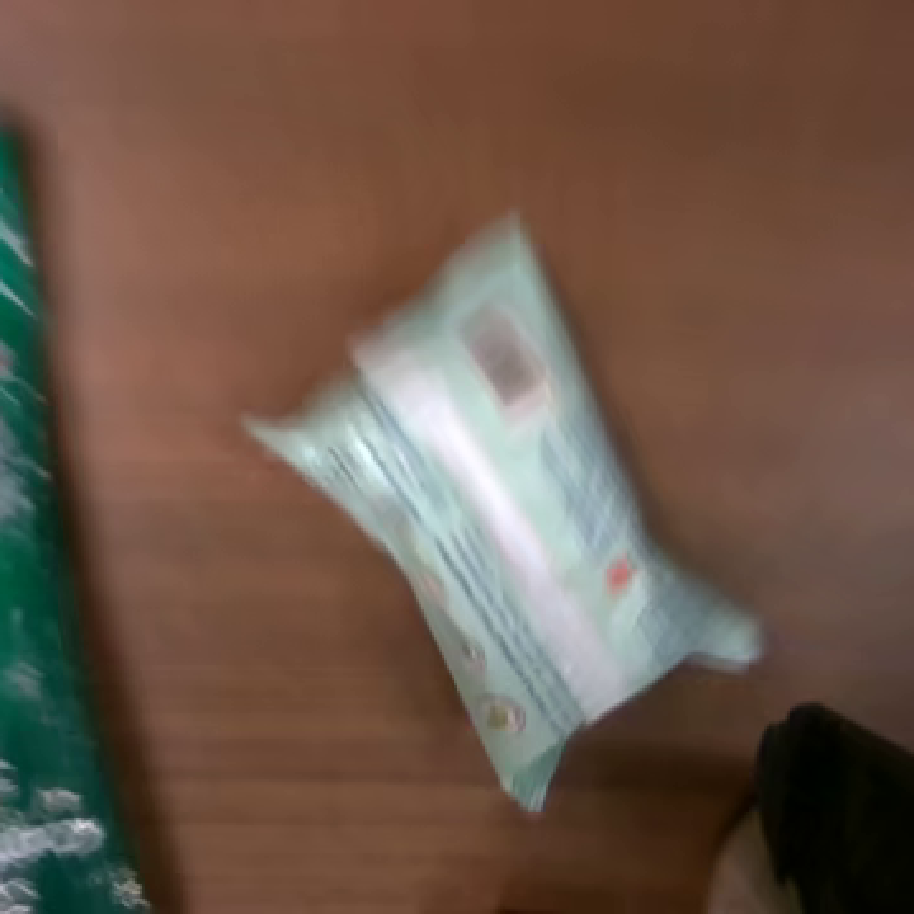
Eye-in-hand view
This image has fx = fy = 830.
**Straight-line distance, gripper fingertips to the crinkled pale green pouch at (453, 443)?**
Measured from the fingertips, the crinkled pale green pouch at (453, 443) is 9.8 cm away.

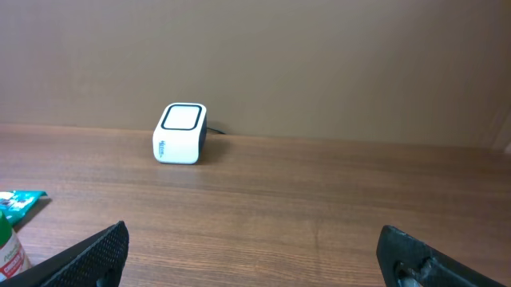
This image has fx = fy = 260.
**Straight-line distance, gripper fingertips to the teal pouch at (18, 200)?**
Measured from the fingertips, the teal pouch at (18, 200) is 43.8 cm away.

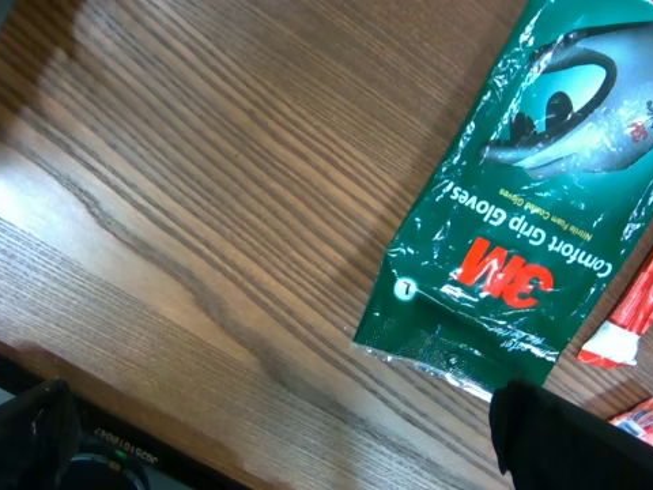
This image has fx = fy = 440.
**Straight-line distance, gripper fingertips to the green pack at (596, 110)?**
Measured from the fingertips, the green pack at (596, 110) is 24.3 cm away.

